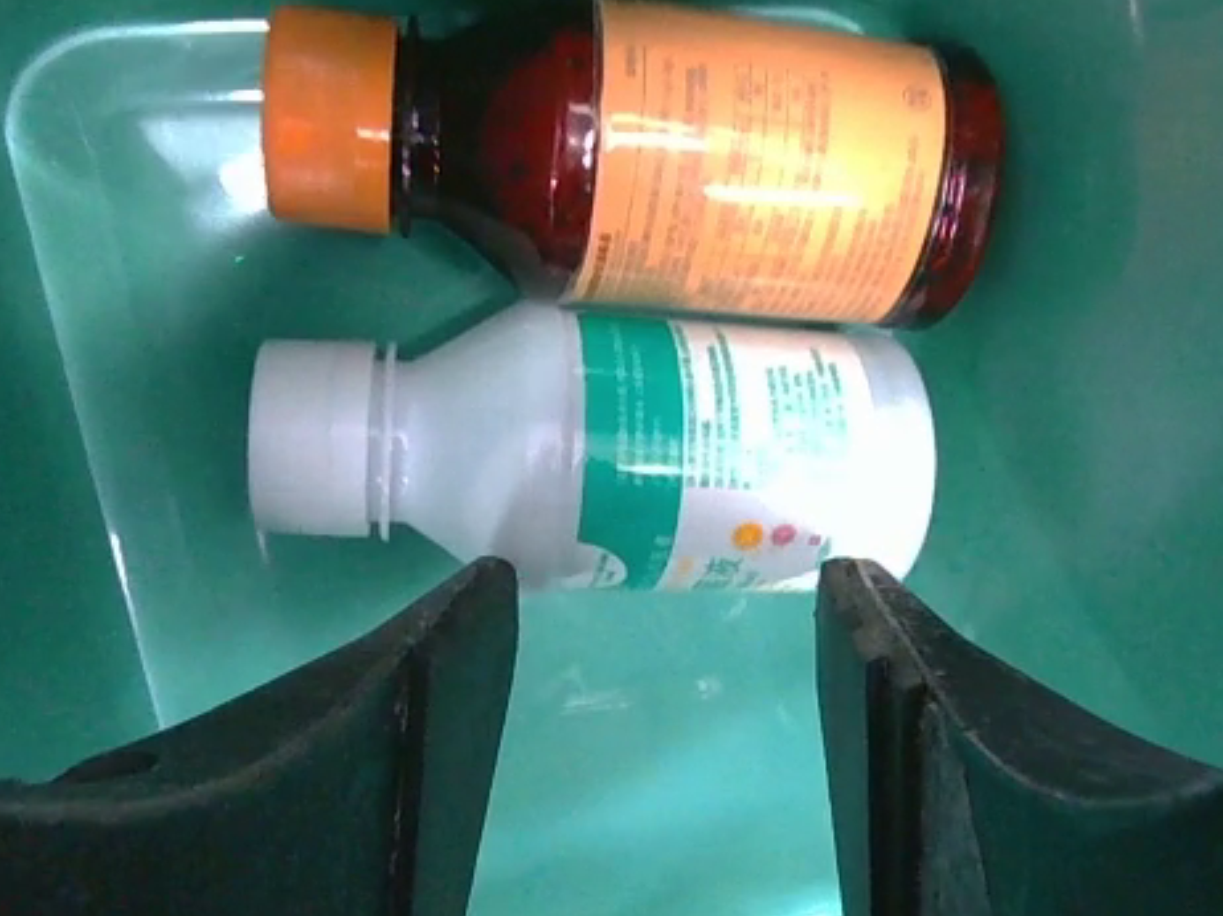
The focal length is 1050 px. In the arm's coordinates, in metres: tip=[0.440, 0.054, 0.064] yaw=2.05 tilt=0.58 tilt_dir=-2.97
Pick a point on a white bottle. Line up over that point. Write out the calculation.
White bottle: at (581, 448)
Spot straight below the gripper: (660, 564)
Error right in the image ≈ -0.011 m
Error up in the image ≈ 0.018 m
Image right, in the arm's axes = (cos(yaw), sin(yaw)) = (cos(2.05), sin(2.05)) = (-0.461, 0.887)
Image up, in the arm's axes = (-sin(yaw), cos(yaw)) = (-0.887, -0.461)
Move = error right × image right + error up × image up = -0.011 × (-0.461, 0.887) + 0.018 × (-0.887, -0.461) = (-0.011, -0.018) m
Goal = tip + move = (0.440, 0.054) + (-0.011, -0.018) = (0.429, 0.036) m
Length of the move = √((-0.011)² + (-0.018)²) = 0.021 m
Lined up before the move (within 0.02 m)? 0.021 ≥ 0.02, so no
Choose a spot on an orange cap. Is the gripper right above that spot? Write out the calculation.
Orange cap: at (329, 72)
Spot straight below the gripper: (660, 564)
Error right in the image ≈ -0.041 m
Error up in the image ≈ 0.067 m
Image right, in the arm's axes = (cos(yaw), sin(yaw)) = (cos(2.05), sin(2.05)) = (-0.461, 0.887)
Image up, in the arm's axes = (-sin(yaw), cos(yaw)) = (-0.887, -0.461)
Move = error right × image right + error up × image up = -0.041 × (-0.461, 0.887) + 0.067 × (-0.887, -0.461) = (-0.041, -0.067) m
Goal = tip + move = (0.440, 0.054) + (-0.041, -0.067) = (0.399, -0.013) m
Length of the move = √((-0.041)² + (-0.067)²) = 0.079 m
Lined up (within 0.02 m)? 0.079 ≥ 0.02, so no
